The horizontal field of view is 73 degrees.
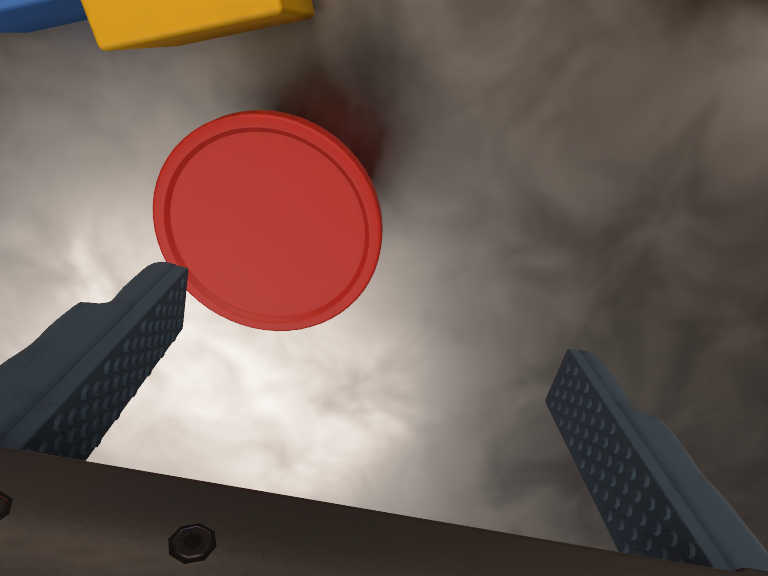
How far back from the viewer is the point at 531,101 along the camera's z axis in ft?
0.774

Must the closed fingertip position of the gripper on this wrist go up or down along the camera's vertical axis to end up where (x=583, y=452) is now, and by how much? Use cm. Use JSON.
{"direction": "down", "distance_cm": 2.8}

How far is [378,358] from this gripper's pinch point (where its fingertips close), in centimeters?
15.3

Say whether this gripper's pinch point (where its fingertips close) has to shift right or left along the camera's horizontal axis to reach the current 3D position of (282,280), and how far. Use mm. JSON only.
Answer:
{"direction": "left", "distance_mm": 42}

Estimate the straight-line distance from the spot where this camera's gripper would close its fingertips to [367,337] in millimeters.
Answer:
145

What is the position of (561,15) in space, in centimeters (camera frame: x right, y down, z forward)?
(7.6, -11.6, 22.0)

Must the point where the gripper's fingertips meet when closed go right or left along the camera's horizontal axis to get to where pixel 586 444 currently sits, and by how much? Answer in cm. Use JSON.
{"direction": "right", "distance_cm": 5.3}

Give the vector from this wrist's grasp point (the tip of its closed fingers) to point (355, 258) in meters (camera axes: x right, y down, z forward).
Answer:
(-0.010, -0.027, 0.065)

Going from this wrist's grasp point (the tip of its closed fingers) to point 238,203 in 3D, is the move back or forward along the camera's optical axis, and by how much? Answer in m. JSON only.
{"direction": "forward", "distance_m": 0.056}

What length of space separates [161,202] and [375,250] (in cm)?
8.8

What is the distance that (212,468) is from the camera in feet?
1.142

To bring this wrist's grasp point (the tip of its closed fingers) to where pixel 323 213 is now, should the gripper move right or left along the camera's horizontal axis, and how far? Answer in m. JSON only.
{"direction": "left", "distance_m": 0.023}

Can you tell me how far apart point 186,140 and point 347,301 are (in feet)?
0.295

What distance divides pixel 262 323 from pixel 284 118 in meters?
0.090

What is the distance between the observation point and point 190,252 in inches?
8.62

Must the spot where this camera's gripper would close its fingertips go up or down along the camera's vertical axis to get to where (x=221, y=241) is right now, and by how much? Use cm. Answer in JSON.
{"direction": "up", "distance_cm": 3.4}

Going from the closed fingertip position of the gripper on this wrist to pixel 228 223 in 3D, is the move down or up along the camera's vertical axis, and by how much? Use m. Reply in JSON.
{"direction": "up", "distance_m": 0.041}

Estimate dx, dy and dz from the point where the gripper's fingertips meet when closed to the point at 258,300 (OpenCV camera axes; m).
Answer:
(-0.054, -0.009, 0.076)

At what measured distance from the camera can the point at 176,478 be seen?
0.200ft

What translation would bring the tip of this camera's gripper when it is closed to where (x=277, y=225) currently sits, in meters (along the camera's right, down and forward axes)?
(-0.042, -0.040, 0.060)
